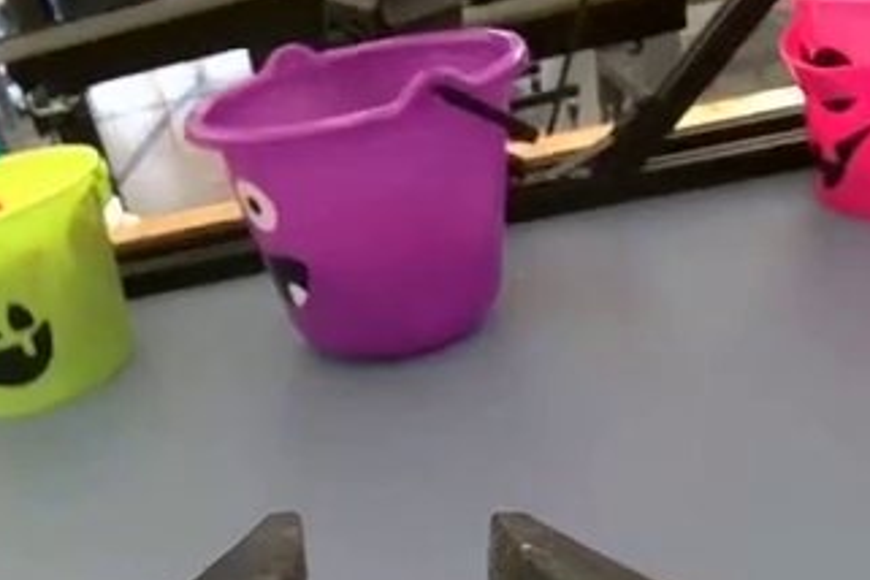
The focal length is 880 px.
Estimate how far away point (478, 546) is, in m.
0.324
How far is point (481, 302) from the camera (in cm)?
44.9
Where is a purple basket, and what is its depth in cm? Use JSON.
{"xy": [364, 163], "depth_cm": 37.3}
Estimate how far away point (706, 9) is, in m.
0.856
